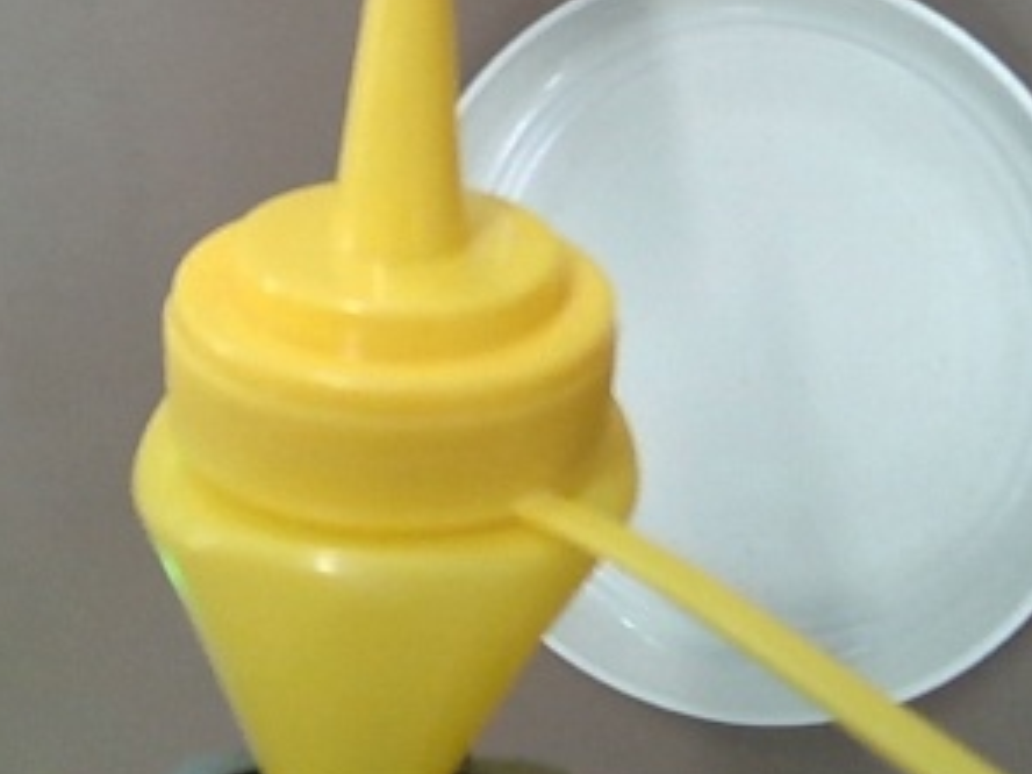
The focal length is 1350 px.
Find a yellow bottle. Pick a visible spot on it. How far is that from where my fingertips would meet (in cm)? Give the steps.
Where the fingertips would meet: pixel (401, 706), depth ≈ 16.4 cm
Yellow bottle: pixel (381, 486), depth ≈ 10.1 cm
Forward = object depth − fingertip depth = 10.1 − 16.4 = -6.3 cm
Right of the fingertips ≈ 0.3 cm
Down from the fingertips ≈ -3.9 cm
Total distance = √(forward² + right² + down²) = √((-6.3)² + 0.3² + (-3.9)²) = 7.4 cm
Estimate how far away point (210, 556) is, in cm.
10.2
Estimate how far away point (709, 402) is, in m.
0.371
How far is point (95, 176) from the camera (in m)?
0.492
